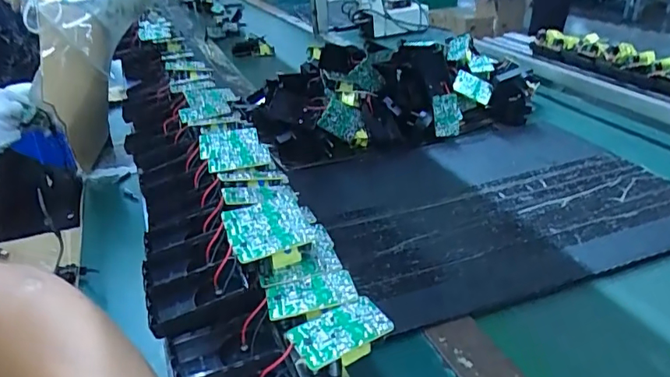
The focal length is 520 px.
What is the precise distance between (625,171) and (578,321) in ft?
1.05

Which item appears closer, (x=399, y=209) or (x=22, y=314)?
(x=22, y=314)

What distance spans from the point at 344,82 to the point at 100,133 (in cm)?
40.4

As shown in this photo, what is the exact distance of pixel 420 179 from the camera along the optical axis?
695 millimetres

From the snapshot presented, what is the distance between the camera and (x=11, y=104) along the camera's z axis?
29.67 inches

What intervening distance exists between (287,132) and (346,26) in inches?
30.04

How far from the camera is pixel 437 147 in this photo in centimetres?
80.4

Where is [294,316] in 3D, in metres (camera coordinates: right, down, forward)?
(-0.028, 0.089, 0.359)

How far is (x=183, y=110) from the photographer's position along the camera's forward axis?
67.1 centimetres

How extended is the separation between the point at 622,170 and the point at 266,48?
0.92 m

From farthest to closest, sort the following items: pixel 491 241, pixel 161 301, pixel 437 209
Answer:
pixel 437 209
pixel 491 241
pixel 161 301

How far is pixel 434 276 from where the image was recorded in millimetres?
520

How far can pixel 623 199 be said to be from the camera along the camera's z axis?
2.081 ft

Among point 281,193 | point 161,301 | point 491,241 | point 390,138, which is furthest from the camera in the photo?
point 390,138

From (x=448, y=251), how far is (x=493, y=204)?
125mm

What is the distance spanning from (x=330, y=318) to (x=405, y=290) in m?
0.17

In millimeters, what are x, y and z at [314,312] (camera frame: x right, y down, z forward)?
(-14, 86, 359)

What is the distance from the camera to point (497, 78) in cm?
84.2

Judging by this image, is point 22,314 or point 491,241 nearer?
point 22,314

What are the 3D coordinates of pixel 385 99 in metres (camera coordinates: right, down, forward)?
(0.079, -0.140, 0.810)

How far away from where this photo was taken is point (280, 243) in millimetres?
399

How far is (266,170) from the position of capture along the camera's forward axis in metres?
0.53
